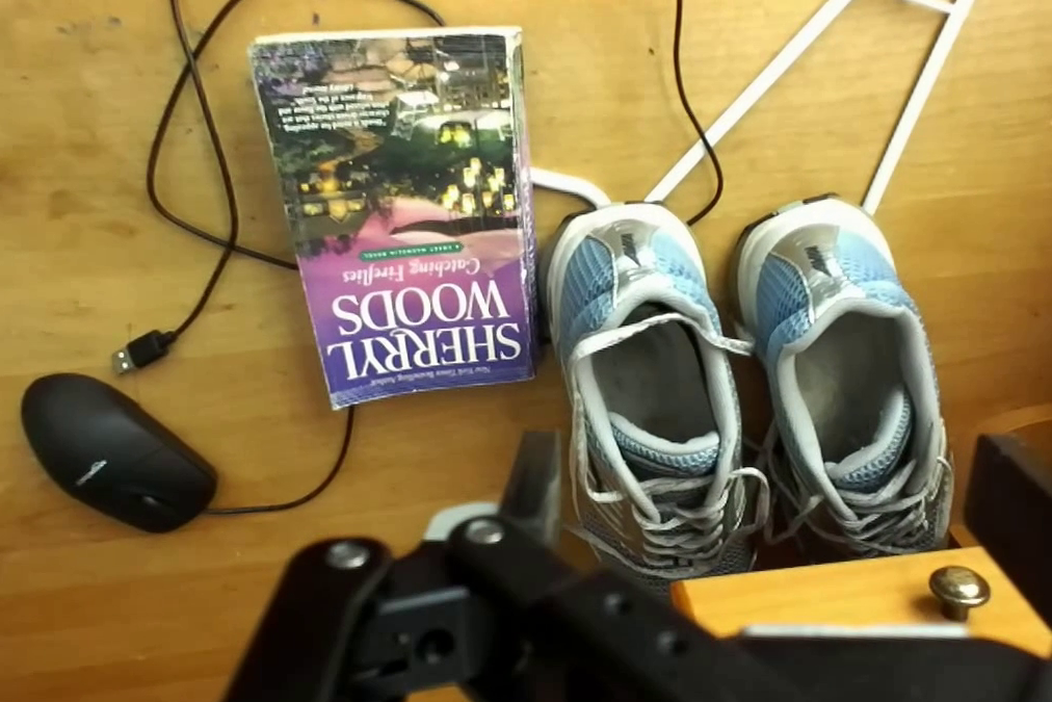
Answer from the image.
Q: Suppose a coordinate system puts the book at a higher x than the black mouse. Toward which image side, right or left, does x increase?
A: right
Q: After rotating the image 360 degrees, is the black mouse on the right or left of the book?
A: left
